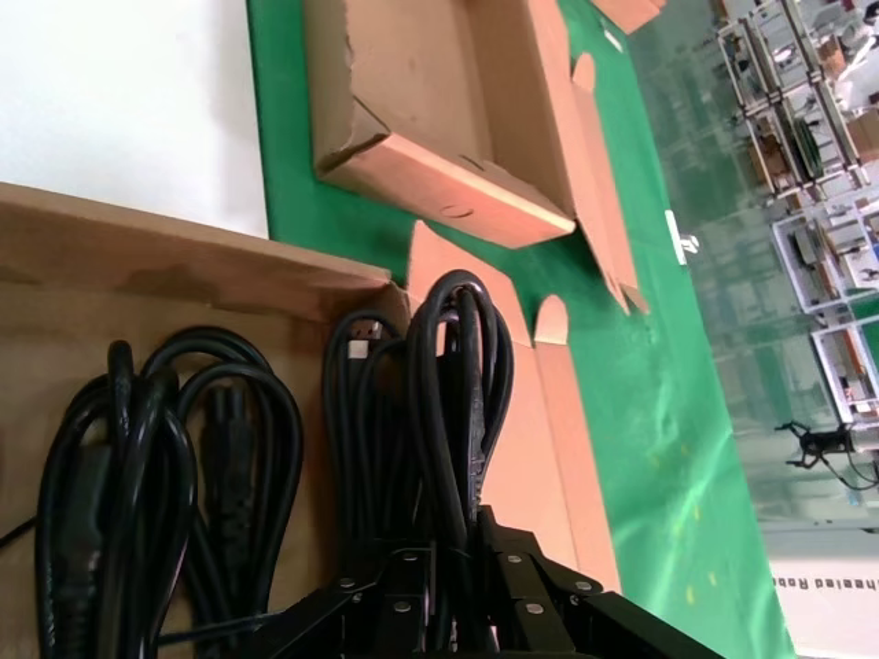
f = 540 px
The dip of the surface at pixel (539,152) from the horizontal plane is 84 degrees.
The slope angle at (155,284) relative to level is 88 degrees.
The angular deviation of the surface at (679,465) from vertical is 90 degrees.
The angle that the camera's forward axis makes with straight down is 49 degrees.
